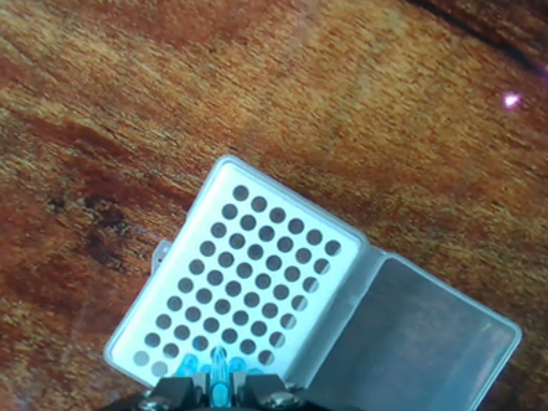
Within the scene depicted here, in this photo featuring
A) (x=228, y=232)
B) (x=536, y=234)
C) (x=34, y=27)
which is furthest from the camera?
(x=536, y=234)

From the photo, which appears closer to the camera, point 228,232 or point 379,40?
point 228,232

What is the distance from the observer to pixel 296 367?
1.083 feet

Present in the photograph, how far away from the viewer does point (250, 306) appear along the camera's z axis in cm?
32.5

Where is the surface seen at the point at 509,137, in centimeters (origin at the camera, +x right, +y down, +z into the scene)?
(13.2, -3.9, 38.5)

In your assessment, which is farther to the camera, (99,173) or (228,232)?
(99,173)

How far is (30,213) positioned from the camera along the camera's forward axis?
0.370 m

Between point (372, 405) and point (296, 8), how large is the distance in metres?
0.229

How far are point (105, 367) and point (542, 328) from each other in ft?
0.825

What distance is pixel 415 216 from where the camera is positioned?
1.259ft

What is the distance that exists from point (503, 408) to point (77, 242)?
0.262 metres

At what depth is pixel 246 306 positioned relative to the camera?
324mm

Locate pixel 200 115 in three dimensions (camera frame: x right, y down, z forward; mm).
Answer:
(-42, -51, 373)

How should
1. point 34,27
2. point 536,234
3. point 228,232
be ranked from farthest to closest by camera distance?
1. point 536,234
2. point 34,27
3. point 228,232

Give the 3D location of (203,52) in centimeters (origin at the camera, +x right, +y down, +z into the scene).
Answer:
(-4.0, -8.6, 37.1)

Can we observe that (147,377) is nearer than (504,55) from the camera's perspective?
Yes

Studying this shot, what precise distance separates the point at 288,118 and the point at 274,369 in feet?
0.456

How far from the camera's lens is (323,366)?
37.8 cm

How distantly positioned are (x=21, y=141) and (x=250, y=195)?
0.143 meters

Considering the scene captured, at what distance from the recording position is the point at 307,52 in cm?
37.4

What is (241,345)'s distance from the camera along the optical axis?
0.325 metres

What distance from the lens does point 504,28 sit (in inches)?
15.00

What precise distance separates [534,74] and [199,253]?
215mm
